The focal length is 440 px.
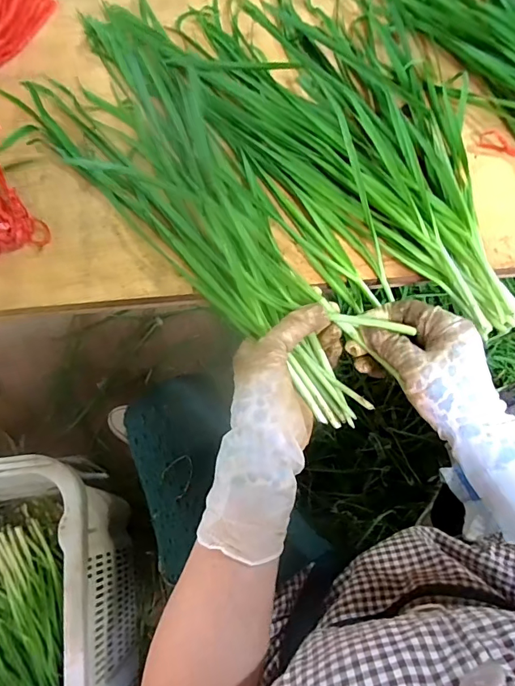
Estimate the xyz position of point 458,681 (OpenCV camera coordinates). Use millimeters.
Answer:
(102, 172, 204)

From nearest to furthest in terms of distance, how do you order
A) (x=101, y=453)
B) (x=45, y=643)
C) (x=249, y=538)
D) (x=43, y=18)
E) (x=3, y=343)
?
(x=249, y=538) < (x=43, y=18) < (x=45, y=643) < (x=101, y=453) < (x=3, y=343)

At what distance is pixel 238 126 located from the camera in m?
0.44

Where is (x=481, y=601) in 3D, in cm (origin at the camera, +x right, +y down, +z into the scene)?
(19.7, 22.8, 35.8)

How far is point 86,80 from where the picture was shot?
18.89 inches

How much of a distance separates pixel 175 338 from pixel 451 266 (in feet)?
2.56

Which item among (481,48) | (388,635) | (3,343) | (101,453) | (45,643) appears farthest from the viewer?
(3,343)

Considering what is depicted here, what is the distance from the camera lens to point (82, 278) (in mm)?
403

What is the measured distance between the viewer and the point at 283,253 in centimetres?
40.4

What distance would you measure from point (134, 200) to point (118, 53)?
0.589 feet

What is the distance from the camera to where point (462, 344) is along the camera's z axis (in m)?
0.29

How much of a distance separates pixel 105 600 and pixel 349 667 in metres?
0.56

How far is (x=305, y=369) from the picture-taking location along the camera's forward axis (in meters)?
0.35

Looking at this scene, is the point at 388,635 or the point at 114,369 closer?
the point at 388,635

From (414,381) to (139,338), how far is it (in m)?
0.84

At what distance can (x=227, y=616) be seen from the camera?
0.29 metres

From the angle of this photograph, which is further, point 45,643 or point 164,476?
point 45,643

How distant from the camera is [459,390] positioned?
11.09 inches

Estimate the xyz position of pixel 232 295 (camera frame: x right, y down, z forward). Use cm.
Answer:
(-1.9, -3.7, 36.5)

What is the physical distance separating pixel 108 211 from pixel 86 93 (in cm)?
13.6

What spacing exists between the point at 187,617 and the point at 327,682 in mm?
114

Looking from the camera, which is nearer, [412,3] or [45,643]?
[412,3]

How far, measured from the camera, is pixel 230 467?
307 millimetres
